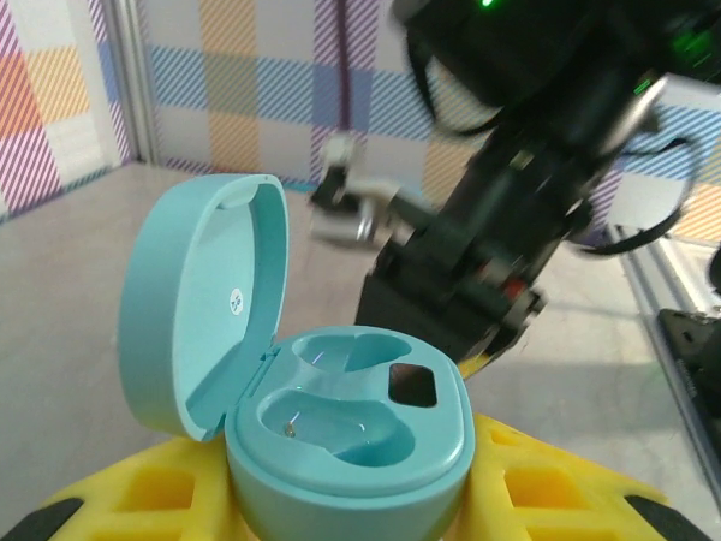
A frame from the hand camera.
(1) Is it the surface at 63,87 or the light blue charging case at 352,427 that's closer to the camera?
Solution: The light blue charging case at 352,427
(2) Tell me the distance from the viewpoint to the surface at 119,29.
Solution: Roughly 68.0 cm
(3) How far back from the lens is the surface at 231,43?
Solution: Roughly 68.0 cm
